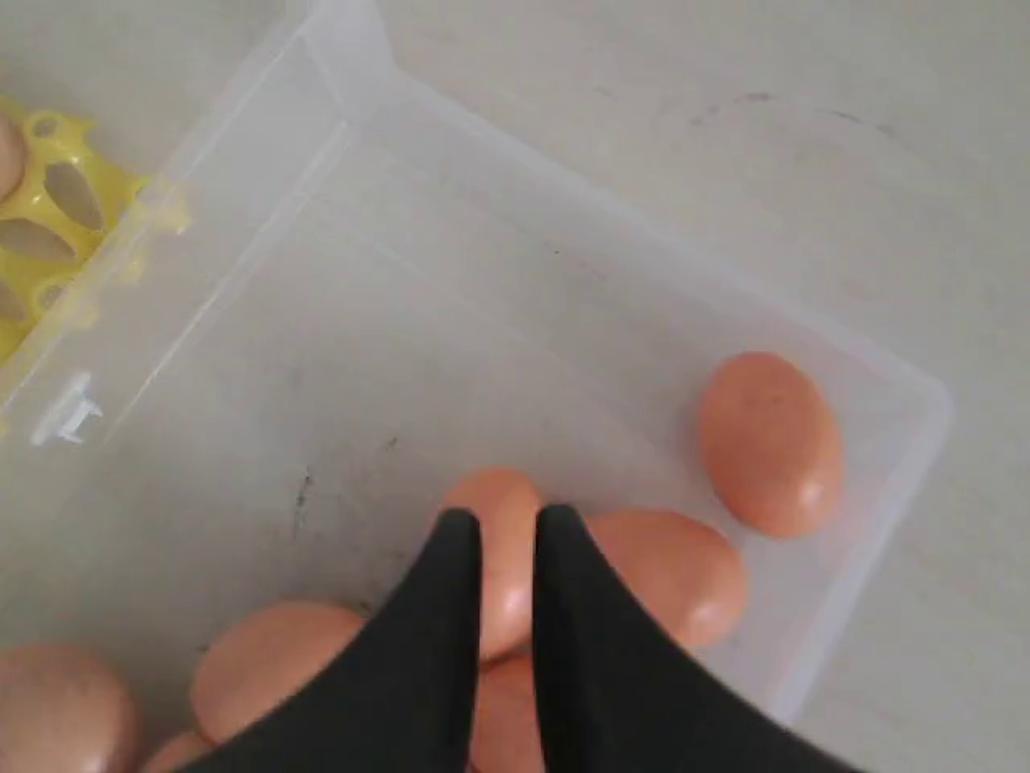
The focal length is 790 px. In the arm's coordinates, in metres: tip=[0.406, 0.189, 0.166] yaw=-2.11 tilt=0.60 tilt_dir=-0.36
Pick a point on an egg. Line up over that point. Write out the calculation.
Egg: at (504, 491)
Going straight down, the gripper lands at: (555, 550)
Error right in the image: about -0.015 m
Error up in the image: about 0.019 m
Image right, in the arm's axes = (cos(yaw), sin(yaw)) = (cos(-2.11), sin(-2.11)) = (-0.513, -0.858)
Image up, in the arm's axes = (-sin(yaw), cos(yaw)) = (0.858, -0.513)
Move = error right * image right + error up * image up = -0.015 * (-0.513, -0.858) + 0.019 * (0.858, -0.513) = (0.024, 0.003) m
Target = tip + move = (0.406, 0.189) + (0.024, 0.003) = (0.430, 0.192) m
Distance to move = sqrt(0.024^2 + 0.003^2) = 0.024 m
Lined up already (within 0.02 m)? 0.024 >= 0.02, so no
